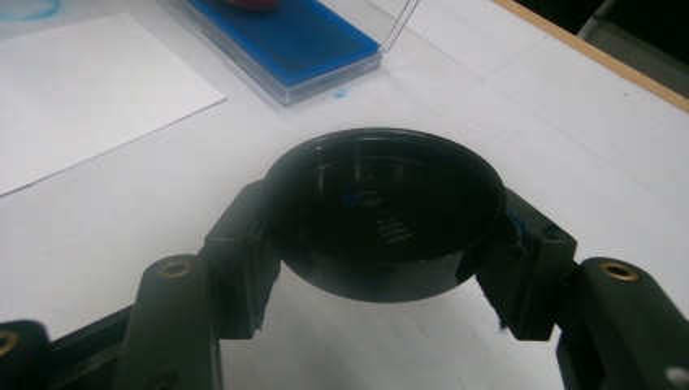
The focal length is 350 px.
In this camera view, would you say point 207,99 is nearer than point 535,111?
Yes

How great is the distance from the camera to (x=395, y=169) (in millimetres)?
88

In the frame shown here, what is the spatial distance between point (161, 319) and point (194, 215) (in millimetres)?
109

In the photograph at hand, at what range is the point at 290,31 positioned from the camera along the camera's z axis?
9.25 inches

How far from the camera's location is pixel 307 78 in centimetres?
20.8

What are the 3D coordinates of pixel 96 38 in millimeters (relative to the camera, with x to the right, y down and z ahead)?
(-150, -95, 212)

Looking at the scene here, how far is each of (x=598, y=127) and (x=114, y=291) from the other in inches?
12.98

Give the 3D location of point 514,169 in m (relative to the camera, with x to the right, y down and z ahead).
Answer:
(0.107, -0.016, 0.221)

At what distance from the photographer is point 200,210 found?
158mm

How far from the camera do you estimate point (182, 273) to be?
0.214ft

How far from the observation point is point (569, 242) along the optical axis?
68 mm

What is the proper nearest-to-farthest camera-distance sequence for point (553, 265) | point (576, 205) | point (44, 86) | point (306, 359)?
point (553, 265)
point (306, 359)
point (44, 86)
point (576, 205)

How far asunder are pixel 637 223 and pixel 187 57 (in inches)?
11.69

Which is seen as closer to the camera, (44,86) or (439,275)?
(439,275)

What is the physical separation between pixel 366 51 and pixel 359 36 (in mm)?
17

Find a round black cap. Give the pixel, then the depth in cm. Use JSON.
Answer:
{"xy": [382, 215], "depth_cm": 8.2}

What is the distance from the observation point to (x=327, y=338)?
0.447 feet

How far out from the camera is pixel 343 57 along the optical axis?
229 mm
